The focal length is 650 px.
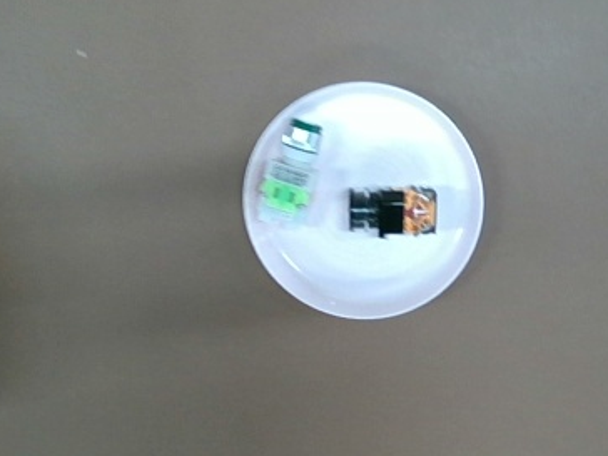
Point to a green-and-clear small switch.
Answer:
[291,172]

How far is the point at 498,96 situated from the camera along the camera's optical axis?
0.486 metres

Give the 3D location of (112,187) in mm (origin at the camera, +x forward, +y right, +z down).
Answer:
(544, -151, -32)

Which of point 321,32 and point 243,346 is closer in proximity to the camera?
point 321,32

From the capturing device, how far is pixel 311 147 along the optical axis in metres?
0.490

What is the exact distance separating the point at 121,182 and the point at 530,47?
1.111 feet

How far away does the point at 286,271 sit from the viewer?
527 millimetres

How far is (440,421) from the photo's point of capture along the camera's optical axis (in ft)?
1.780

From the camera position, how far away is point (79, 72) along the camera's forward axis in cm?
53.0

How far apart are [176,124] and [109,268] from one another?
13.3 centimetres

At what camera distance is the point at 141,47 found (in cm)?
51.9

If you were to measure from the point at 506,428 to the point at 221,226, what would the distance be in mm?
296

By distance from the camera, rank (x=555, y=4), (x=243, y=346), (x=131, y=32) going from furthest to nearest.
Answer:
(x=243, y=346), (x=131, y=32), (x=555, y=4)

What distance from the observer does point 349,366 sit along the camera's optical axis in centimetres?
54.4

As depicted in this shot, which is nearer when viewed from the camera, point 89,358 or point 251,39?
point 251,39

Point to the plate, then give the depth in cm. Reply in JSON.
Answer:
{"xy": [373, 279], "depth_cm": 52.6}

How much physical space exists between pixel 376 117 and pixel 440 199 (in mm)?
81

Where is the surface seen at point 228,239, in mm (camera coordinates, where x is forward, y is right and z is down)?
(539, -60, 10)

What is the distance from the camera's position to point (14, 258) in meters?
0.568
